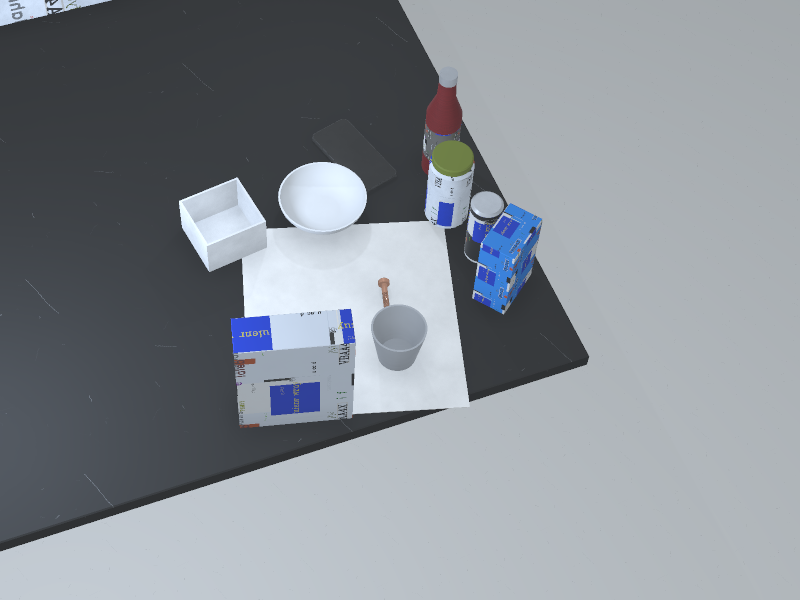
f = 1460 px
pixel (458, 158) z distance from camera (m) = 2.34
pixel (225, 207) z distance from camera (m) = 2.44
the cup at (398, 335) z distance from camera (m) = 2.31
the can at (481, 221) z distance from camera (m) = 2.32
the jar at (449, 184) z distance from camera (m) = 2.35
